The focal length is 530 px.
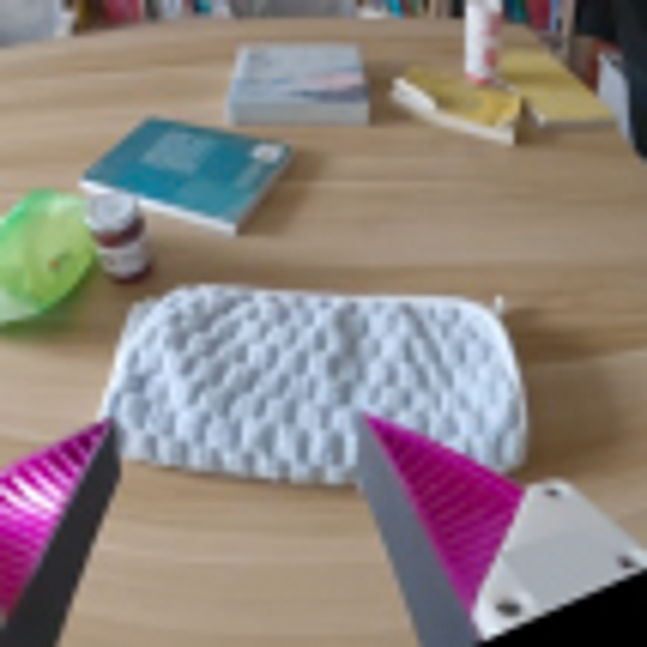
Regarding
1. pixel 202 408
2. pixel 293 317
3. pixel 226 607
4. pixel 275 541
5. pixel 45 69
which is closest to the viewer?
pixel 226 607

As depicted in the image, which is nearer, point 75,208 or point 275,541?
point 275,541

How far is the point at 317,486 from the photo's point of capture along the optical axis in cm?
41.7

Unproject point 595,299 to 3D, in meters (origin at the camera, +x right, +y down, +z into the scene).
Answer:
(0.312, -0.013, 0.545)

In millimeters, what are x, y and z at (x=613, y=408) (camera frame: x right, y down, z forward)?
(289, 96, 459)

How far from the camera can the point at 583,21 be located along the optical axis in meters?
1.811

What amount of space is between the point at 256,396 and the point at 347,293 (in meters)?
0.169

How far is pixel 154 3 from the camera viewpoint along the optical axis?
5.938ft

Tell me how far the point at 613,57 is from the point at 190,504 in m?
2.334

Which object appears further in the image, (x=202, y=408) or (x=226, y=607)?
(x=202, y=408)

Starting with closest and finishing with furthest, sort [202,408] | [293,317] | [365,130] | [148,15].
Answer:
[202,408] < [293,317] < [365,130] < [148,15]

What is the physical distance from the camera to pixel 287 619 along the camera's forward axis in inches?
13.62

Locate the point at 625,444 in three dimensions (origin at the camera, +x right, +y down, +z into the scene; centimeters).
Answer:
(29.4, 12.9, 43.3)

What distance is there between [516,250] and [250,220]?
31.8 cm

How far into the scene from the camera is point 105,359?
485 mm

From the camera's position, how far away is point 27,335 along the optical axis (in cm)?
49.7

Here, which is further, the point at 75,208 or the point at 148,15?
the point at 148,15

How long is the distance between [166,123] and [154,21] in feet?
5.140

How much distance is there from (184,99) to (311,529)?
0.713m

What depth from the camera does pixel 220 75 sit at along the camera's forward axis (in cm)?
86.1

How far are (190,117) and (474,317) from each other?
0.554 m

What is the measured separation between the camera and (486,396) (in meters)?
0.422

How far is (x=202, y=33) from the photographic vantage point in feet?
3.288
